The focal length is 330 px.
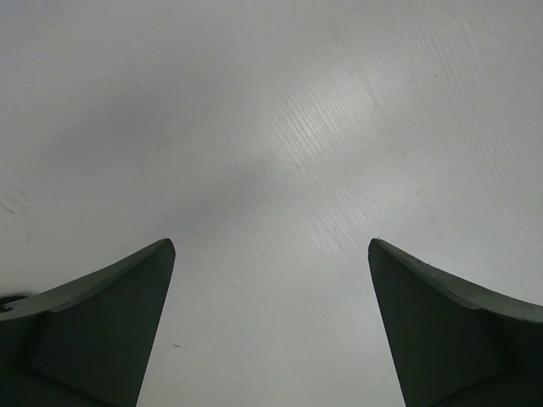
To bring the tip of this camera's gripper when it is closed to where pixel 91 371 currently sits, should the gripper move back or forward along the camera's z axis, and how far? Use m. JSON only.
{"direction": "back", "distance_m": 0.064}

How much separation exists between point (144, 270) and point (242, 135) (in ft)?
0.67

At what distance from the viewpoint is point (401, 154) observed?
0.32 m

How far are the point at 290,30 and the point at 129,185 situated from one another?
19.5cm

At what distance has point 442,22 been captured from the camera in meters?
0.29

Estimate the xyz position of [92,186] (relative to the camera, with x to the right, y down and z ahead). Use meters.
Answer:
(-0.154, -0.021, 0.301)

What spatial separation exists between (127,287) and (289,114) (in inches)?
9.15

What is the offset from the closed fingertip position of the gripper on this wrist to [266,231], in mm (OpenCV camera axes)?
(2, 4, 178)

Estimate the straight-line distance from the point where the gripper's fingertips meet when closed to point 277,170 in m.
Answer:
0.17

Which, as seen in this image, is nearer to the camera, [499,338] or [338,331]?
[499,338]

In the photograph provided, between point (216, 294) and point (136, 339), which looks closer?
point (136, 339)

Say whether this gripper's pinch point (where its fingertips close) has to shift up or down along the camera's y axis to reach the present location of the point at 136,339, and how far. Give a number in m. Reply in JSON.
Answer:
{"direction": "down", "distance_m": 0.026}

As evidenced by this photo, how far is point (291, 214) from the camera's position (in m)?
0.33

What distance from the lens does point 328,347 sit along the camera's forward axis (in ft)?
1.21

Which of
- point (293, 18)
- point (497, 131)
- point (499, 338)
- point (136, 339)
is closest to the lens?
point (499, 338)

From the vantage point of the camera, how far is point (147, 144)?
296mm

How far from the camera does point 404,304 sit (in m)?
0.11

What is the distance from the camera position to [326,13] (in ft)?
0.92

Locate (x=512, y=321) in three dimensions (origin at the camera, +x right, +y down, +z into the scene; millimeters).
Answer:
(45, 20, 60)

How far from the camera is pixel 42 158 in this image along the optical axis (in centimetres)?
29.1

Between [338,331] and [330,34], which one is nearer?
[330,34]

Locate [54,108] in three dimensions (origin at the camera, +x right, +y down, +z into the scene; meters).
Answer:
(-0.176, -0.085, 0.282)

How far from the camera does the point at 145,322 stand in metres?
0.12

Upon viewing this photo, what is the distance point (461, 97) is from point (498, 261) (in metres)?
0.18

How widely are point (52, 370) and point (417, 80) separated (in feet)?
1.09

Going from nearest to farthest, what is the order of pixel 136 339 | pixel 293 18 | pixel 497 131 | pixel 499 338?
pixel 499 338, pixel 136 339, pixel 293 18, pixel 497 131

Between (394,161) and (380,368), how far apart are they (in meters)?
0.24
